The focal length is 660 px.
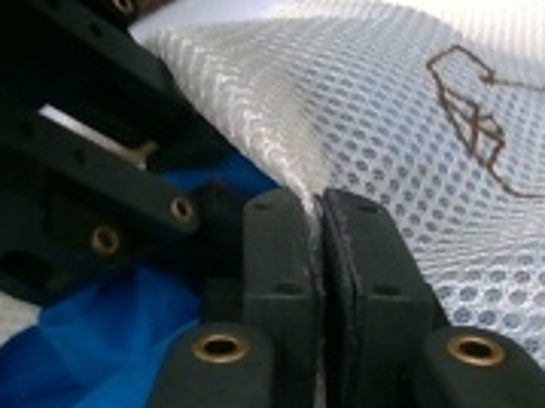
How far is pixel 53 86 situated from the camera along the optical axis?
5.56 inches

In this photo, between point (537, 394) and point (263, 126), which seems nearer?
point (537, 394)

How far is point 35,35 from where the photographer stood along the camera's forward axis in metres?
0.130

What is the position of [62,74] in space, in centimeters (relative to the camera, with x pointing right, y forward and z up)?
(-4.5, 13.9, 2.7)

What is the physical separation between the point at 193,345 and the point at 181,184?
0.083 m

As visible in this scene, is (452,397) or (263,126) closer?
(452,397)

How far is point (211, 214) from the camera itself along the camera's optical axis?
0.396 feet

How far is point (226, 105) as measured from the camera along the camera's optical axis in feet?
0.462

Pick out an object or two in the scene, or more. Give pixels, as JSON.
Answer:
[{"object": "blue cloth", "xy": [65, 360]}]

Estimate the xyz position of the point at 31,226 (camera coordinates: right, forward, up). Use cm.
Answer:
(-3.8, 10.2, -0.4)

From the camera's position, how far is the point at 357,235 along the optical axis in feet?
0.310

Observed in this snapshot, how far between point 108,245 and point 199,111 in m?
0.059

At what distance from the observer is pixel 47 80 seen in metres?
0.140

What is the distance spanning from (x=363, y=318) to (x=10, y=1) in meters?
0.091

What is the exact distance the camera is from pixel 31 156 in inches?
3.98

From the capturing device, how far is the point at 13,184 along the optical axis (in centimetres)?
9.7

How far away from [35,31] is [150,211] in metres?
0.055

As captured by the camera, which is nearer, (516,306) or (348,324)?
(348,324)
